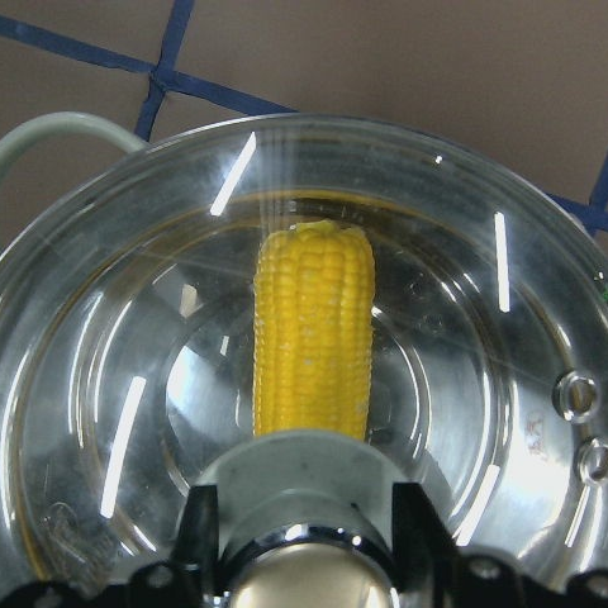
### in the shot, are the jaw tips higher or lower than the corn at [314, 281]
Lower

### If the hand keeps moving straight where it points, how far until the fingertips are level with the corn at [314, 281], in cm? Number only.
7.1

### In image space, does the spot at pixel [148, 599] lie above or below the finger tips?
Below

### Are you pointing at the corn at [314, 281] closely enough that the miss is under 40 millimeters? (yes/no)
No

